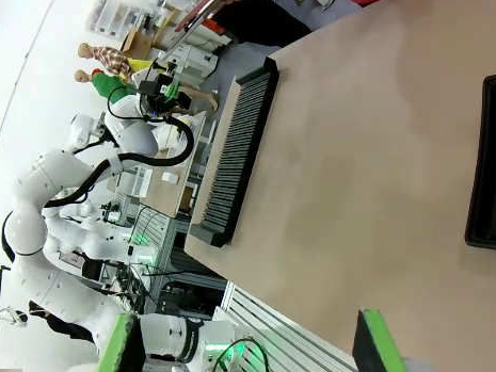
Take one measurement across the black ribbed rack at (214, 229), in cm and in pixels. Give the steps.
Actual size: about 48.2 cm
Edges: (207, 242), (266, 58)
Size in pixels = sqrt((266 - 207)^2 + (242 - 58)^2) = 193 px
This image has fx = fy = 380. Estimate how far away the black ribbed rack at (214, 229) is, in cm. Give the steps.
Distance from the camera = focal length * actual size / size in pixels = 380 * 48.2 / 193 = 94.9 cm
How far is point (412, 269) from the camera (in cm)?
43.0
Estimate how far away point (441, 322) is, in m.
0.369
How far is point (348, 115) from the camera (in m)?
0.626
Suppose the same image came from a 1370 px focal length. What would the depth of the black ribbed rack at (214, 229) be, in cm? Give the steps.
Distance from the camera = focal length * actual size / size in pixels = 1370 * 48.2 / 193 = 342.1 cm
